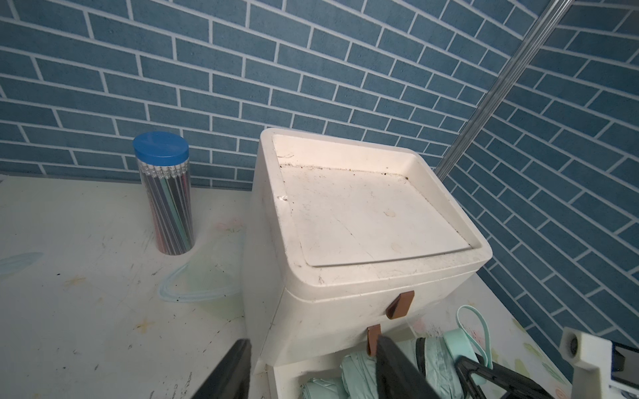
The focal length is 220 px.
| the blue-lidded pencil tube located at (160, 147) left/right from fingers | left: 0.21 m |
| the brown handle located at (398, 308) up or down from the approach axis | down |
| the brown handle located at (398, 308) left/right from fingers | right: 0.09 m |
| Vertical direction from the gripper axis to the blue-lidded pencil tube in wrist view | up |
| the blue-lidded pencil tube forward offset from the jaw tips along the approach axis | 0.26 m |
